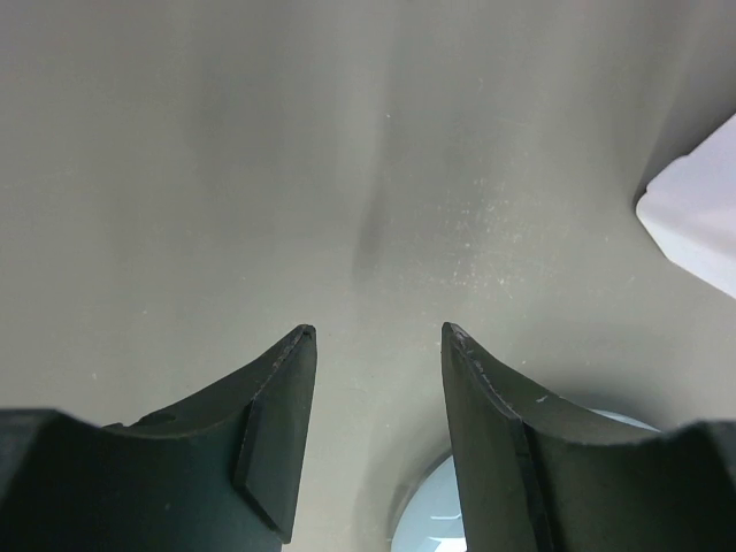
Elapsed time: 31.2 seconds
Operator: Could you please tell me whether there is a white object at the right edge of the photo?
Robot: Yes, a white object is partly visible at the right edge.
Operator: Taking depth into account, what's the distance between the spot @ (699, 219) and the surface at (127, 298)? No need to be exact.
Robot: 220 mm
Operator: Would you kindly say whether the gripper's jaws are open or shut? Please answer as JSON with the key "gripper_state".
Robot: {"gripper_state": "open"}
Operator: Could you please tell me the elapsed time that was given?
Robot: 31.2 seconds
Operator: For this photo, is the surface at (590, 148) or the surface at (182, 419) closer to the camera?
Robot: the surface at (182, 419)
Operator: What is the Euclidean distance between the surface at (501, 161) and the surface at (376, 484)? No need to be exact.
Robot: 175 mm
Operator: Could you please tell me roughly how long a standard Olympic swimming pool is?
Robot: A standard Olympic swimming pool is 50 metres long.
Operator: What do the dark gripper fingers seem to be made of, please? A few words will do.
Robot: Dark plastic, it seems
